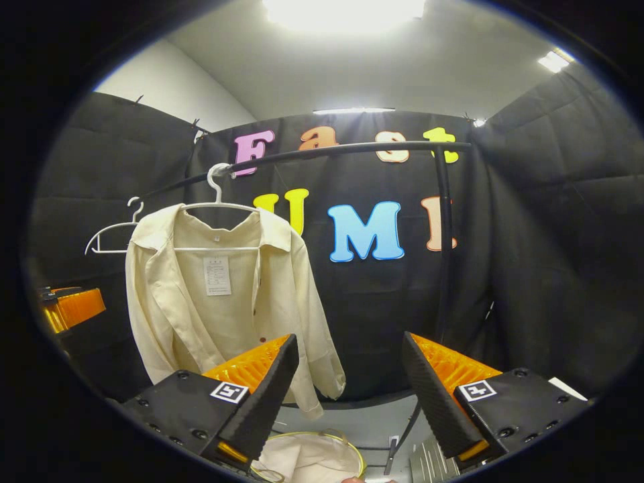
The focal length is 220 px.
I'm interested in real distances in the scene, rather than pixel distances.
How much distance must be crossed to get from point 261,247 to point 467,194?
974mm

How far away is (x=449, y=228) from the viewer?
0.303 meters

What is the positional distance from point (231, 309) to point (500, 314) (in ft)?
3.637

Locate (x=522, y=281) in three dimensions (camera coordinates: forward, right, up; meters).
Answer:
(0.585, 0.823, -0.187)

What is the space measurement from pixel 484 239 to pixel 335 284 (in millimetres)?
768

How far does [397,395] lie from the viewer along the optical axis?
0.949 metres

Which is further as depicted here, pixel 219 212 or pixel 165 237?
pixel 219 212

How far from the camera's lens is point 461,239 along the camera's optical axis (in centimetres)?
86.5

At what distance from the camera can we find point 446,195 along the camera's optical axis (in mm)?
289

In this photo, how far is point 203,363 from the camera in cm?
31.6

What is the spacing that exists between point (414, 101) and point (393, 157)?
2046 millimetres

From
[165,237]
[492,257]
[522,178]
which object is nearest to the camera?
[165,237]

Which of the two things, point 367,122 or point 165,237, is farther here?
point 367,122

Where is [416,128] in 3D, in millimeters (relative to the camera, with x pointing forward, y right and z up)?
(933, 491, 709)

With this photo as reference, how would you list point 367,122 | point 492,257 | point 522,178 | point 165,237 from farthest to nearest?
1. point 367,122
2. point 492,257
3. point 522,178
4. point 165,237

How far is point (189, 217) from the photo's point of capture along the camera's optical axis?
0.350 metres

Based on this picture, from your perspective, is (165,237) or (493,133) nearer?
(165,237)

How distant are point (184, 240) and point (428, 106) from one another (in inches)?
122.25

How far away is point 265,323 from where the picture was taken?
0.424m

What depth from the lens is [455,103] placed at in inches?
71.54

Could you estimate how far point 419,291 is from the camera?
2.933ft

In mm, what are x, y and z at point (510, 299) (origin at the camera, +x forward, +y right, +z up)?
(641, 825, -293)

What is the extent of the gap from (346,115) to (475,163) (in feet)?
2.542
